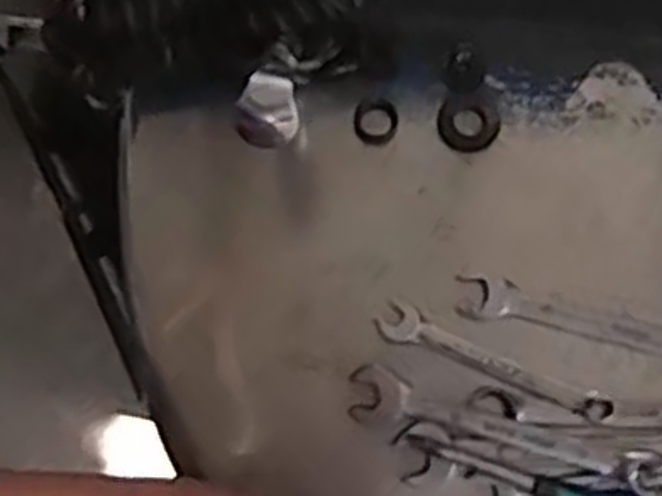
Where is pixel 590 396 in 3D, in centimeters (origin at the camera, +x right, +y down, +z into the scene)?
(11.5, 6.6, 46.2)

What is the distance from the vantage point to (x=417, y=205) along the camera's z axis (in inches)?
19.29

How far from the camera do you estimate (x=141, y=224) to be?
501mm

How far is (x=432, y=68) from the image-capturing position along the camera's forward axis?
49.8 centimetres

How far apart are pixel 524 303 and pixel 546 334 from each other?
0.66 inches

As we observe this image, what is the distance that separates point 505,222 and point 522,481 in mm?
117

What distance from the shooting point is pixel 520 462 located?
0.46m

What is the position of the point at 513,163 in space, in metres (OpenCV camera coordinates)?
(0.087, -0.040, 0.491)

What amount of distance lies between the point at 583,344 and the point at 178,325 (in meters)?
0.18

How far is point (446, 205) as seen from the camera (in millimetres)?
489

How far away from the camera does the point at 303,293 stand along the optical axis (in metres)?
0.48

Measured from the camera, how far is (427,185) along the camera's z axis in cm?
49.2

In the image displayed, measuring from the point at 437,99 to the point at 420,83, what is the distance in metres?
0.01

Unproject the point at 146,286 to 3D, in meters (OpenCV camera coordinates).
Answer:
(-0.086, 0.018, 0.491)

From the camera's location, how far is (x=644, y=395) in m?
0.47

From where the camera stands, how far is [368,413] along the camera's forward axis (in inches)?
18.37
